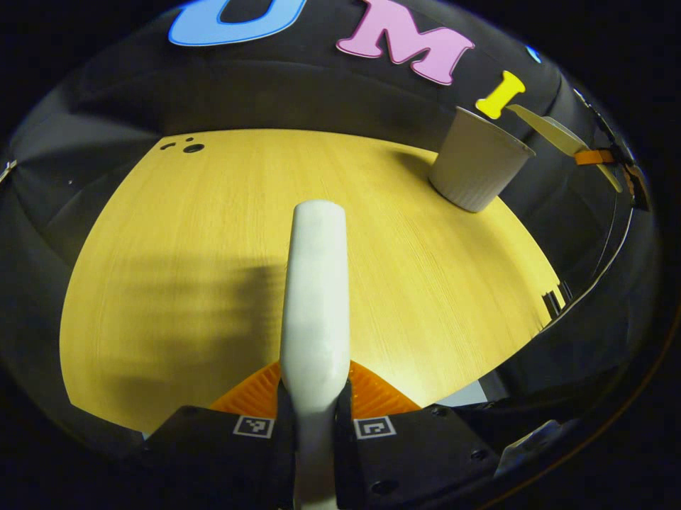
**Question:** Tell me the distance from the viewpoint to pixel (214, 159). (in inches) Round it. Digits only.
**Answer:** 15

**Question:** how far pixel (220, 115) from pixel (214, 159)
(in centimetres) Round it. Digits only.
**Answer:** 19

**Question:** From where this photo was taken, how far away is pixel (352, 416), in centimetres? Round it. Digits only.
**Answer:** 7

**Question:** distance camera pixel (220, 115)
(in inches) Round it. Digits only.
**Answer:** 17

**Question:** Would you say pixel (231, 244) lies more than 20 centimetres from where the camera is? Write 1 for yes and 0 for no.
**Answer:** 1

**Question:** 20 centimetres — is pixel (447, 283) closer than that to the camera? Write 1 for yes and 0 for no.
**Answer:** 0

